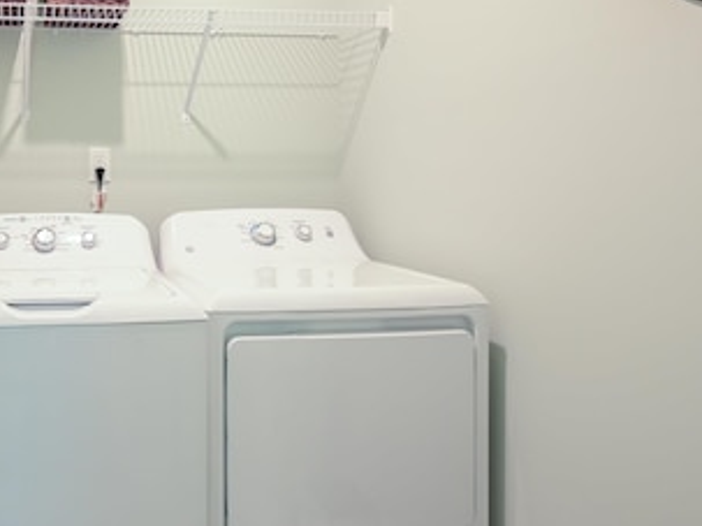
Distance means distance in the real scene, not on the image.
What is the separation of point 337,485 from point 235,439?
0.25 m

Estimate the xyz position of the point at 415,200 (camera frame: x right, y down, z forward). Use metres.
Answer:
(0.17, -0.18, 2.32)

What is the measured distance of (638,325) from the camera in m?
1.56

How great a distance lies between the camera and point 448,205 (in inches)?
84.9

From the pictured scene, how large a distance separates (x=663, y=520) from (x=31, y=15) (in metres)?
2.08

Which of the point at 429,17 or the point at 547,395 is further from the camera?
the point at 429,17

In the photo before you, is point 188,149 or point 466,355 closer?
point 466,355

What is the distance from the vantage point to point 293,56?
2.74 metres

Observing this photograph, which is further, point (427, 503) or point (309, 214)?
point (309, 214)

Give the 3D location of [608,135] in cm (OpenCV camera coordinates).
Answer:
(48, -24, 161)

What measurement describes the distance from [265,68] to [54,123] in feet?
2.36

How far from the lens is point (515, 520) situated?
6.35 ft

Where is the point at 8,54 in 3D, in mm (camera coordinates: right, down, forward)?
(-1072, -653, 2423)

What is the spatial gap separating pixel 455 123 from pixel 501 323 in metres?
0.52

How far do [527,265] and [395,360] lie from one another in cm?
36

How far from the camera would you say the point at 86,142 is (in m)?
2.54

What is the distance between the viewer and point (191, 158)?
8.71 feet

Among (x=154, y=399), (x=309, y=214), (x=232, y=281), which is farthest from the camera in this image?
(x=309, y=214)

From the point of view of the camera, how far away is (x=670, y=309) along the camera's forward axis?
4.89 ft

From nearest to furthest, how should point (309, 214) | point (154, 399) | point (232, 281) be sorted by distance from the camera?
point (154, 399)
point (232, 281)
point (309, 214)

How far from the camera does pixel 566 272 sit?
5.71ft

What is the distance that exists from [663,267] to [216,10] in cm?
151

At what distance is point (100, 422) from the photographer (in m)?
1.63
